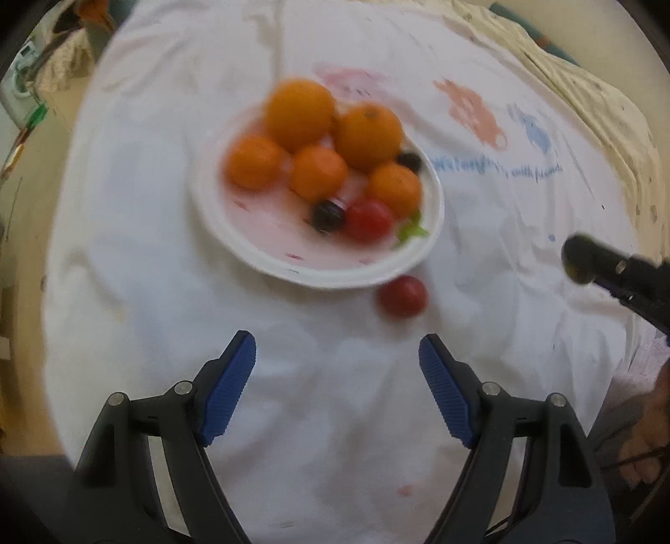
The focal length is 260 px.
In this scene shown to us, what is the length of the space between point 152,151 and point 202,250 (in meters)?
0.11

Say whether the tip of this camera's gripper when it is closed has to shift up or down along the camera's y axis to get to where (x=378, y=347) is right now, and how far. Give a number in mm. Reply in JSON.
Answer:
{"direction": "down", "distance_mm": 19}

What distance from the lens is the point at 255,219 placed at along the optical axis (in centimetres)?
17.9

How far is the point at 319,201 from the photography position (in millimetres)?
180

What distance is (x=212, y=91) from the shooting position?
19.8cm

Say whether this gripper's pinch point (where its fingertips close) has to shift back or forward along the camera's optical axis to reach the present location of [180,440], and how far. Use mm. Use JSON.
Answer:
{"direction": "back", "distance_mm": 82}

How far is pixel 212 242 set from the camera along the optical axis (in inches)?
6.32

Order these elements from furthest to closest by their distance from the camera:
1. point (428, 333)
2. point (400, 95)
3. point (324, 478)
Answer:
point (400, 95), point (428, 333), point (324, 478)

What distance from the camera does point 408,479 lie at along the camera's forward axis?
128 millimetres

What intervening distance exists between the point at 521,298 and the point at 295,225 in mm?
224

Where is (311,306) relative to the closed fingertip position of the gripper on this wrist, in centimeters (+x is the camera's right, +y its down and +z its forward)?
(-1.6, -1.0, 3.7)

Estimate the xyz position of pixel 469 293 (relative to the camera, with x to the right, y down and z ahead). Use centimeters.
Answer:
(11.2, 2.1, 19.7)

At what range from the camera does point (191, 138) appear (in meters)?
0.18

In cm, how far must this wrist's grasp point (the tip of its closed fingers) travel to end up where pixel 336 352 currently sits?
3.8

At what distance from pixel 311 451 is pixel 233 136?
0.24 metres

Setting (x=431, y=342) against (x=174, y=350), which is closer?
(x=431, y=342)

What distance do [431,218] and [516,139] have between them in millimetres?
265

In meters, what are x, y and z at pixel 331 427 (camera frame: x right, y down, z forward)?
(-0.003, 0.101, 0.142)

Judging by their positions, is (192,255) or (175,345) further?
(192,255)

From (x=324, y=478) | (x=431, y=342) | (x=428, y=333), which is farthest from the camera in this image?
(x=428, y=333)

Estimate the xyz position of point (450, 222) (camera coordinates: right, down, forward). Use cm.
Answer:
(10.4, -4.2, 21.7)

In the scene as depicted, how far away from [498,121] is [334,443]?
1.447ft

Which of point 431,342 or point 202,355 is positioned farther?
point 202,355

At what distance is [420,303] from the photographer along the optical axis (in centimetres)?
17.2

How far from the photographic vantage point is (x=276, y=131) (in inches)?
7.02

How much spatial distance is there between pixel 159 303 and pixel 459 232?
0.797ft

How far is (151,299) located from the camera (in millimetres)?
131
